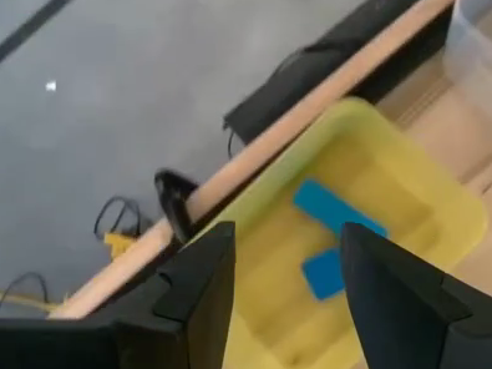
Q1. How much approach distance remains between the fingertips and the translucent yellow plastic bin seen at (293, 349)? A rough figure will do. Reply in plain English.
A1. I'd say 6 inches.

